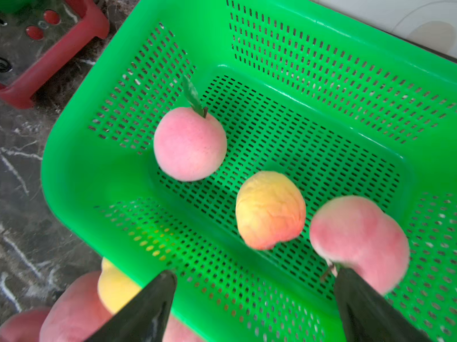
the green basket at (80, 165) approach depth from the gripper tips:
10 cm
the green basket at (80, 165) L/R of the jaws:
left
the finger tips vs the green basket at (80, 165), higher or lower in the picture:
lower
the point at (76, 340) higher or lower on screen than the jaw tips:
lower
